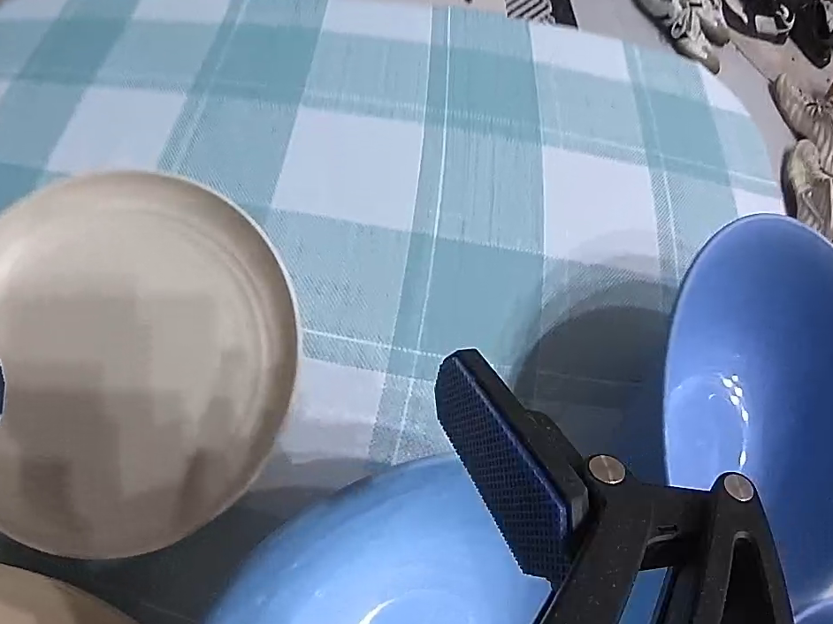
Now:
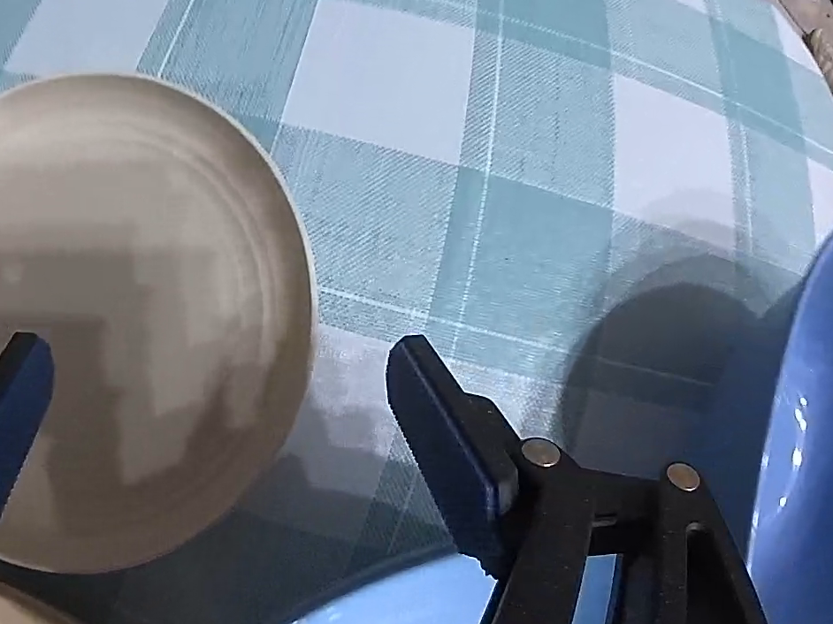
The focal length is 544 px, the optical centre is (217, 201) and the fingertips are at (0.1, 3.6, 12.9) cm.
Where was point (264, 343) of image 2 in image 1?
[258, 371]
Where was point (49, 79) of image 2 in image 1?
[83, 176]
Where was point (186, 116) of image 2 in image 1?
[195, 203]
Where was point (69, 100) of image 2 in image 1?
[101, 193]
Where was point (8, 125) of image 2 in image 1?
[51, 213]
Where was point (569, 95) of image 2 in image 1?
[503, 168]
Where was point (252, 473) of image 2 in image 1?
[248, 475]
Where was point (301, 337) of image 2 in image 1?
[289, 366]
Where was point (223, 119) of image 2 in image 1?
[226, 204]
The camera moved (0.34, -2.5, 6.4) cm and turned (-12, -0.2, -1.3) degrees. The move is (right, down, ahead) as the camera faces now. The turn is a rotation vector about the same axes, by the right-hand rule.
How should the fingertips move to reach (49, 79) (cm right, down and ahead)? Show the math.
Match in image 1: (83, 176)
Lens distortion: too large to triangulate
Depth: about 24.7 cm
Right of the camera: about -8.0 cm
Down from the camera: about -5.9 cm
From the fingertips = (right, down, depth) - fingertips = (-8.0, -5.9, 24.7) - (0.1, 3.6, 12.9) = (-8.1, -9.5, 11.8) cm
Would the fingertips close on that exact spot? no
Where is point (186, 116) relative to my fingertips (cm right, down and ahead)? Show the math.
Match in image 1: (195, 203)
Lens distortion: too large to triangulate
Depth: about 23.6 cm
Right of the camera = (x - centre x) * depth / focal length = (186 - 217) * 23.6 / 544 = -1.3 cm
Down from the camera = (y - centre y) * depth / focal length = (116 - 201) * 23.6 / 544 = -3.7 cm
From the fingertips = (right, down, depth) - fingertips = (-1.3, -3.7, 23.6) - (0.1, 3.6, 12.9) = (-1.4, -7.3, 10.7) cm
Would the fingertips close on that exact spot? no
